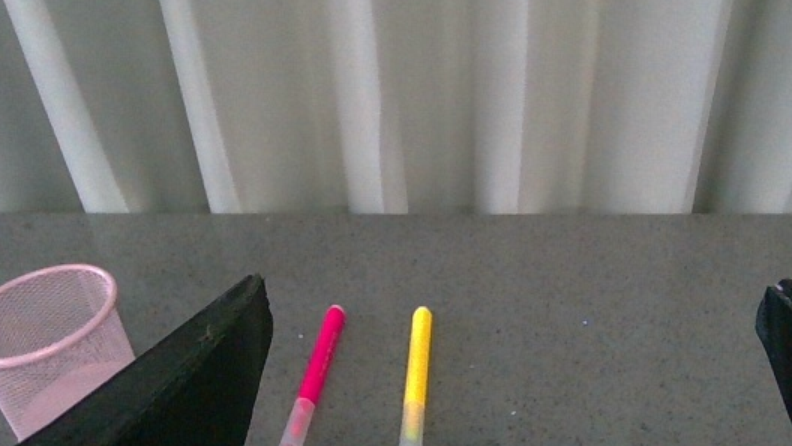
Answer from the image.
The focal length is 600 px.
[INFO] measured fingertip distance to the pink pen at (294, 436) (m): 0.363
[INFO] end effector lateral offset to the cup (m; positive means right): -0.275
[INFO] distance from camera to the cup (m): 0.409
